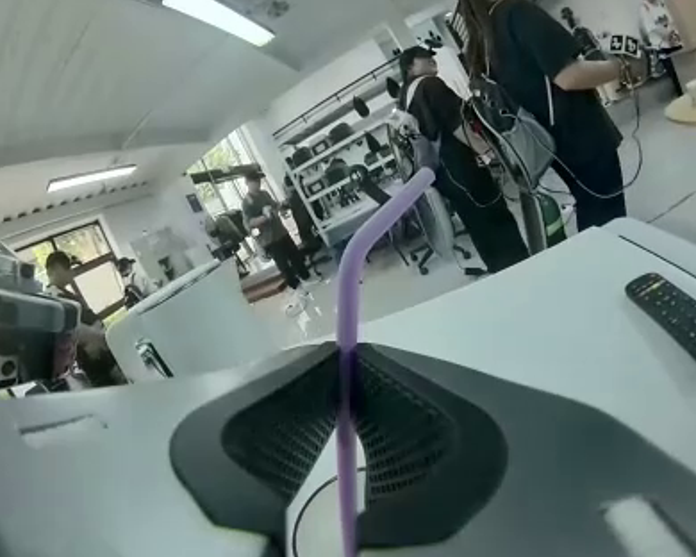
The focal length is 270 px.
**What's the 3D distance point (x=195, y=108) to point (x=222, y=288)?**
About 12.8 ft.

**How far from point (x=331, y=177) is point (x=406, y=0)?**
About 8.5 ft.

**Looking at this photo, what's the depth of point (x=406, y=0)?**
About 7.3 ft.

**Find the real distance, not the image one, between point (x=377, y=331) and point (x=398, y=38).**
About 12.1 ft.

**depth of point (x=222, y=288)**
About 1.1 ft.

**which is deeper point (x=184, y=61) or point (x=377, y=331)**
Point (x=184, y=61).

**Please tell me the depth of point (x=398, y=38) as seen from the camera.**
About 8.2 ft.

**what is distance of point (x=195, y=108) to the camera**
About 9.5 ft.

